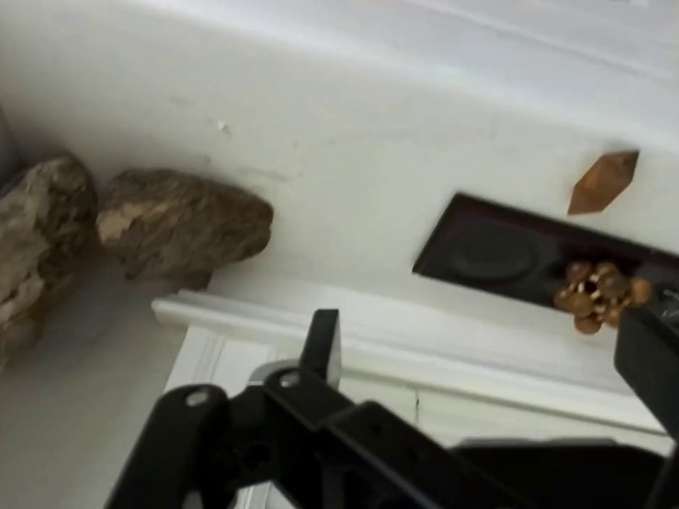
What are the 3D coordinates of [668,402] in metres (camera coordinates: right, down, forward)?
(0.084, 0.038, 0.126)

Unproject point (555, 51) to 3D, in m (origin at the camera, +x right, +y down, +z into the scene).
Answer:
(0.151, -0.142, 0.352)

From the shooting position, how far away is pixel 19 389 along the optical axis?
47.2 cm

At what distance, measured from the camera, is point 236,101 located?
375 millimetres

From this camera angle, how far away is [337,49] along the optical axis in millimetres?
327

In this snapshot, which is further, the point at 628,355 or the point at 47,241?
the point at 47,241

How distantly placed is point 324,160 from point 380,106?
7.1cm

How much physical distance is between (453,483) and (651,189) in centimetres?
37.2

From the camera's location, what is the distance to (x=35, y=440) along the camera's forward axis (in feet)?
1.480

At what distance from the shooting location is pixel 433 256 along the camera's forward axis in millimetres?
465

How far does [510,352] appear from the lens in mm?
542

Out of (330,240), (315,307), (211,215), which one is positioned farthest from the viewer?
(315,307)

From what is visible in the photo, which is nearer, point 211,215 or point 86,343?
point 211,215

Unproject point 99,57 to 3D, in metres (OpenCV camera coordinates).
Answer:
(-0.162, -0.134, 0.368)

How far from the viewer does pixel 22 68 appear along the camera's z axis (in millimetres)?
390

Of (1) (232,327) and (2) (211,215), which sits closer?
(2) (211,215)

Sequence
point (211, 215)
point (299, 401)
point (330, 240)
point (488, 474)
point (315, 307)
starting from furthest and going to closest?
point (315, 307) > point (330, 240) > point (211, 215) > point (299, 401) > point (488, 474)

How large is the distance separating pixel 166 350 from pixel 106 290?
9.1cm

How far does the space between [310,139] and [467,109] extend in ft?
0.389

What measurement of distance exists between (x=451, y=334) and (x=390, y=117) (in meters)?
0.270

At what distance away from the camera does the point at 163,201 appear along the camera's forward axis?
0.422 meters

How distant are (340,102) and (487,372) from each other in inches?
12.37

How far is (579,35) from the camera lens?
363mm
